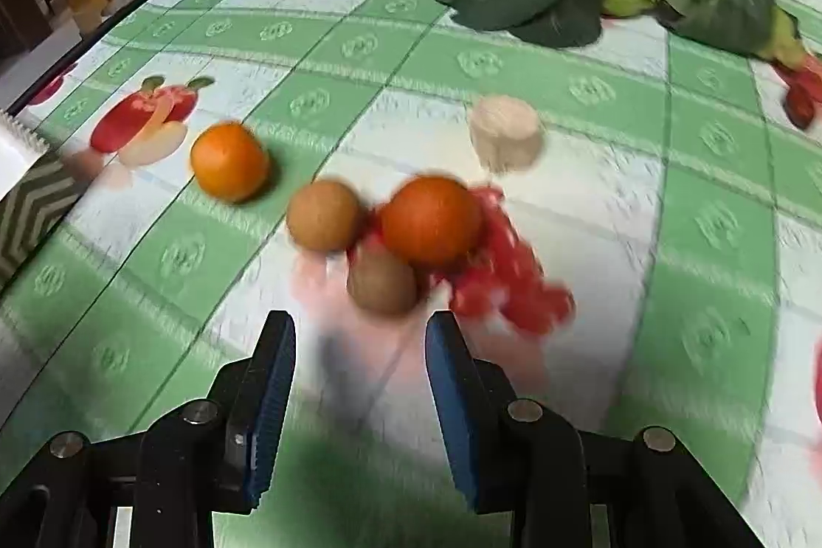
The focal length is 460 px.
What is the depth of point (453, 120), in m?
0.20
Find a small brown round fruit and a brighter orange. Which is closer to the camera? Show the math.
Small brown round fruit: pixel (326, 214), depth ~ 15.0 cm
Brighter orange: pixel (228, 161), depth ~ 17.4 cm
Comparison: 15.0 < 17.4
Closer: small brown round fruit
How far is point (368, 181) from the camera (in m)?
0.18
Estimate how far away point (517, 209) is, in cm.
16.1
